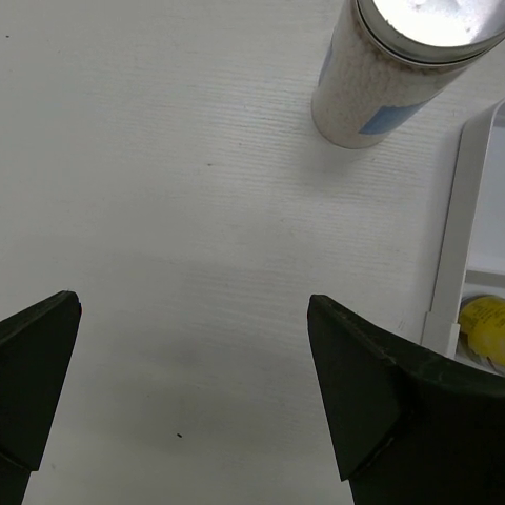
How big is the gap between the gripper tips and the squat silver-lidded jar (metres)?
Approx. 0.114 m
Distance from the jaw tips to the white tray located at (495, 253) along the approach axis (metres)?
Approx. 0.089 m
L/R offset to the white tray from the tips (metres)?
Right: 0.192 m
